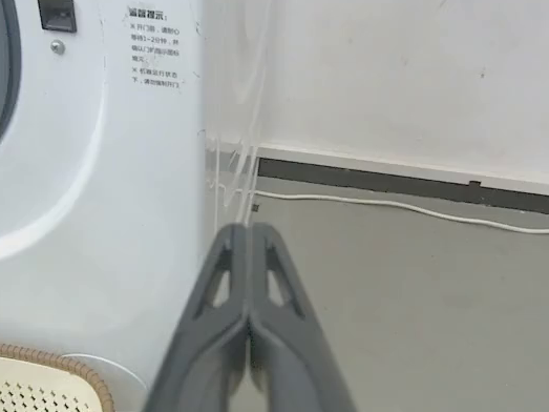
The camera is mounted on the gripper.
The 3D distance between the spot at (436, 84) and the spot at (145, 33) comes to 657 mm.
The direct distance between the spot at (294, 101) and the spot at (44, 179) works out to 564 mm.
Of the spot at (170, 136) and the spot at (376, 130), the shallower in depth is the spot at (170, 136).
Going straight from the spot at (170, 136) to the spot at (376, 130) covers 628 mm.
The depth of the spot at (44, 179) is 391 mm.
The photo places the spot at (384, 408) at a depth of 653 mm.
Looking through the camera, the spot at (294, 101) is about 887 mm away.
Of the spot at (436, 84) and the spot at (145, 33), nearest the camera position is the spot at (145, 33).
